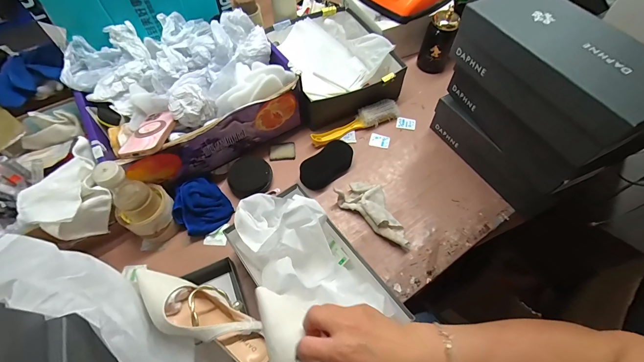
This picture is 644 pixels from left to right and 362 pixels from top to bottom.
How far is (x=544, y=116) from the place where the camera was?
448 mm

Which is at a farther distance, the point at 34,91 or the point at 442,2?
the point at 442,2

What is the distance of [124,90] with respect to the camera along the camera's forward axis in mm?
602

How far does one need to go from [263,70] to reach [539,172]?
53.0cm

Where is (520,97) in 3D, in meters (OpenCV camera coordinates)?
(0.312, -0.131, 0.472)

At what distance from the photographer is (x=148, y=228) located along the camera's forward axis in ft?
1.80

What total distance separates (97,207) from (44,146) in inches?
10.41

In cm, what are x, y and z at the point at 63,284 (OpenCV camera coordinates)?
(-32.2, 12.9, 37.4)

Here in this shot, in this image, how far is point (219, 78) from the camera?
1.913ft

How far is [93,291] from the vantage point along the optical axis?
0.42 metres

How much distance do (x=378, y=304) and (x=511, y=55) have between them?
1.403 feet

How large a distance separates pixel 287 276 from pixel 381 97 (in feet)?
1.68

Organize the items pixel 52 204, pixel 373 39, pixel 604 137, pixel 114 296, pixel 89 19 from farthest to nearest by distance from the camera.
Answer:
pixel 373 39 → pixel 89 19 → pixel 52 204 → pixel 114 296 → pixel 604 137

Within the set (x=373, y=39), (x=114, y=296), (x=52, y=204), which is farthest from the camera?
(x=373, y=39)

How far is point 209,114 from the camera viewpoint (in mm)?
593

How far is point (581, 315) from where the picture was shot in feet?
3.33

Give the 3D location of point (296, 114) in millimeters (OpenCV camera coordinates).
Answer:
(-59, -153, 695)

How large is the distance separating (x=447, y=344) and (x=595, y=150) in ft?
1.15

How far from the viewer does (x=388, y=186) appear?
0.64 m

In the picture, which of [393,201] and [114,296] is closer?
[114,296]

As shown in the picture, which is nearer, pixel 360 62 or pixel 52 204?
pixel 52 204

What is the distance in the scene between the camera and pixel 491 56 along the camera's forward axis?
0.49m

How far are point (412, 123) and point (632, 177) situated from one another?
641 mm
